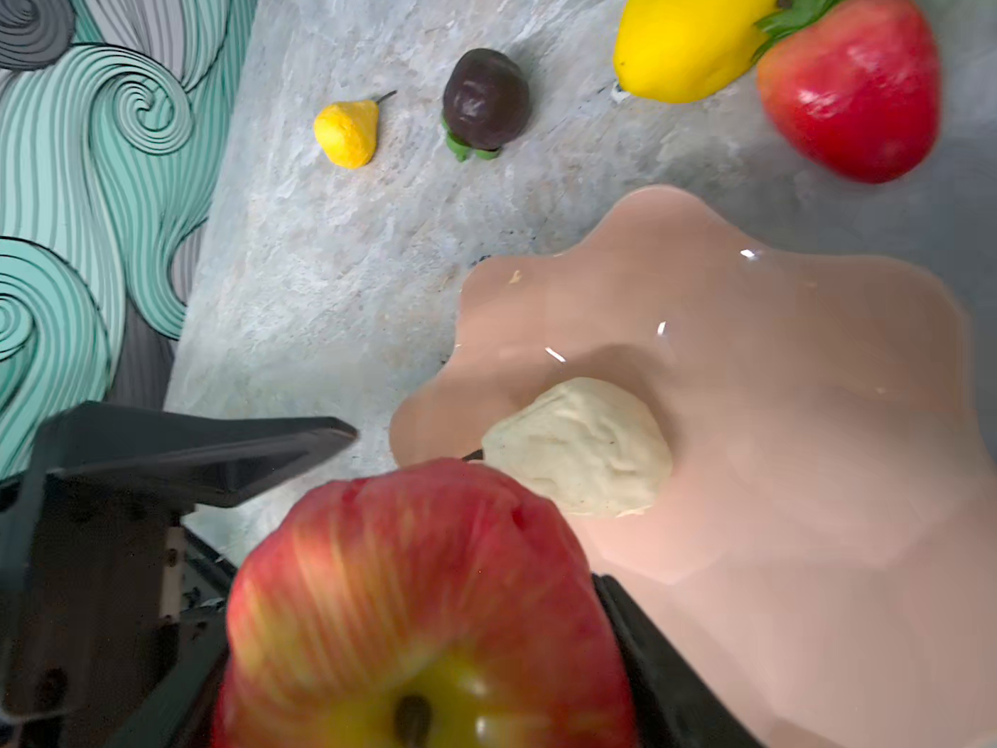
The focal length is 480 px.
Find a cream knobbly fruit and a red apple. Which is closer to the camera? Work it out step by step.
Cream knobbly fruit: pixel (575, 448), depth: about 21.4 cm
Red apple: pixel (420, 574), depth: about 6.4 cm
Comparison: 6.4 < 21.4
Closer to the camera: red apple
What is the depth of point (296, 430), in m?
0.13
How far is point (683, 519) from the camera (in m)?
0.24
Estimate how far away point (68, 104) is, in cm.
58.0
